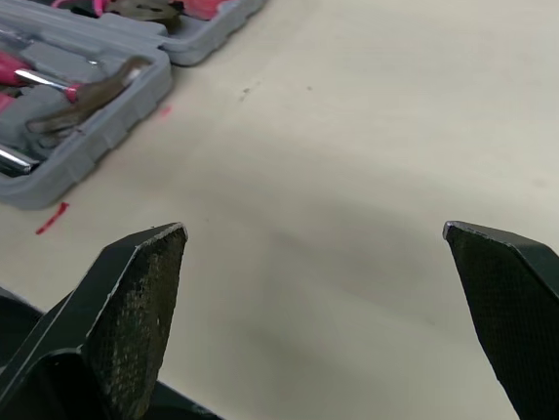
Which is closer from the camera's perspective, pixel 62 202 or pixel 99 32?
pixel 62 202

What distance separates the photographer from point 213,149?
21.1 cm

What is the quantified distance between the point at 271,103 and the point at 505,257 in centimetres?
18.1

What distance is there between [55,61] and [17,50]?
2.21 inches

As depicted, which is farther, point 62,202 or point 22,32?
point 22,32

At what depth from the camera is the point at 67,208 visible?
0.19 m

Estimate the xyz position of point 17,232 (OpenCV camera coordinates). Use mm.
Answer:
(-128, 11, 184)

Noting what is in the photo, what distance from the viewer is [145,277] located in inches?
2.86

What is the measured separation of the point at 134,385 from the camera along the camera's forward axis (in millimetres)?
65

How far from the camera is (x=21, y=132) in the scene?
0.20 m

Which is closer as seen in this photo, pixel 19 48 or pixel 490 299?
pixel 490 299

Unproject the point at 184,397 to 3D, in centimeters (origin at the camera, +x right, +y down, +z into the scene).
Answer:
(-3.3, 6.5, 13.2)

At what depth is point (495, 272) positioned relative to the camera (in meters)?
0.08

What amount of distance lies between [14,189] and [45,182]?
1.5 cm

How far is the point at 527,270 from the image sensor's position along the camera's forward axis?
68 mm

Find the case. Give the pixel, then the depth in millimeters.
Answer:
[74, 57], 240 millimeters

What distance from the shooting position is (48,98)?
8.42 inches

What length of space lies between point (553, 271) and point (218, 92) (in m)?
0.21
